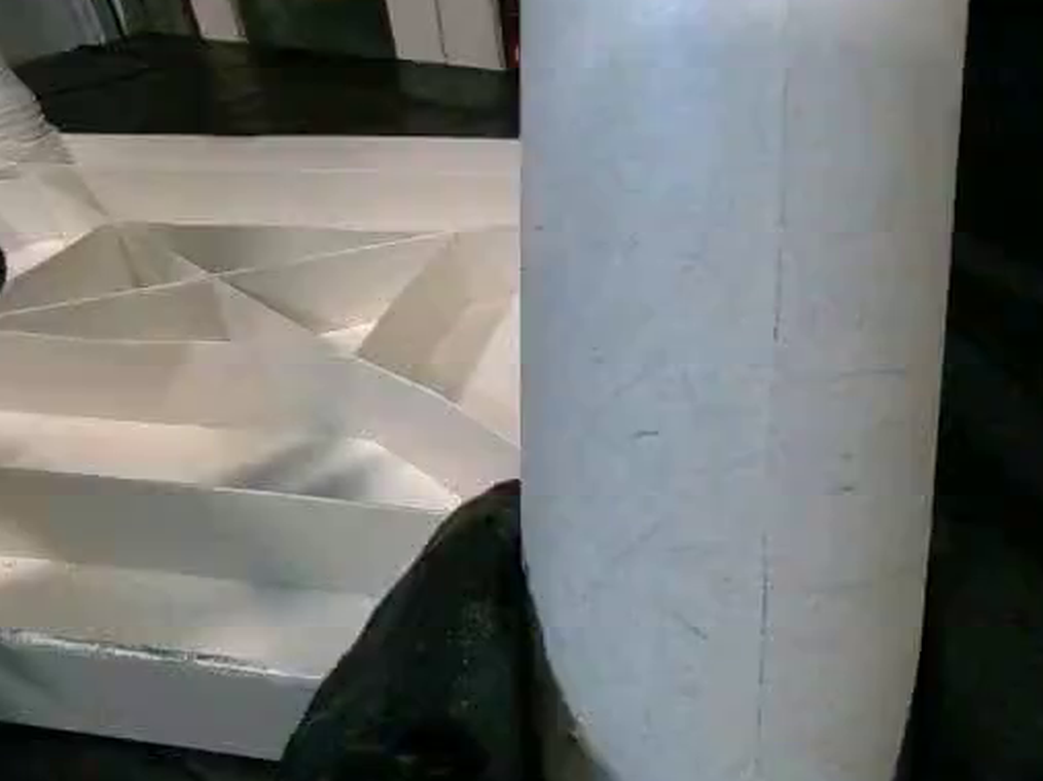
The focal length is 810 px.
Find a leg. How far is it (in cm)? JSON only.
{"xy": [735, 410], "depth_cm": 6.3}
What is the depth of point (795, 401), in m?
0.063
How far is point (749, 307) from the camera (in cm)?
6.2
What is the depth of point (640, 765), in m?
0.071
